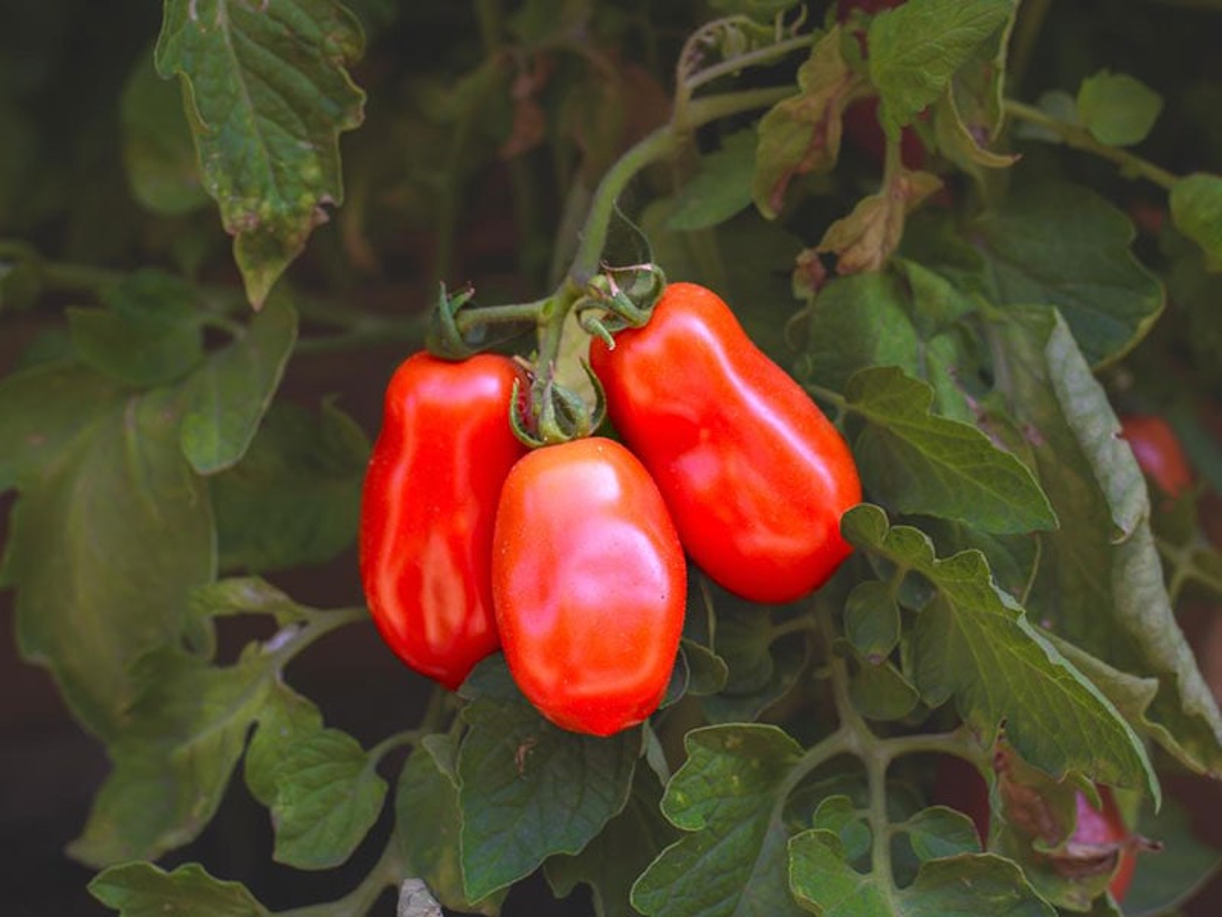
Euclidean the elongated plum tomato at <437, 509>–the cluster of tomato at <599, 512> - 5.2 centimeters
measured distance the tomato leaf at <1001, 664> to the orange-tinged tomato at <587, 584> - 9.6 centimeters
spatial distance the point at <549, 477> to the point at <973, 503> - 9.9 centimeters
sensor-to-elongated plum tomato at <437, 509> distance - 55.1 centimeters
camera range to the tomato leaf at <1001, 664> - 53.6 centimeters
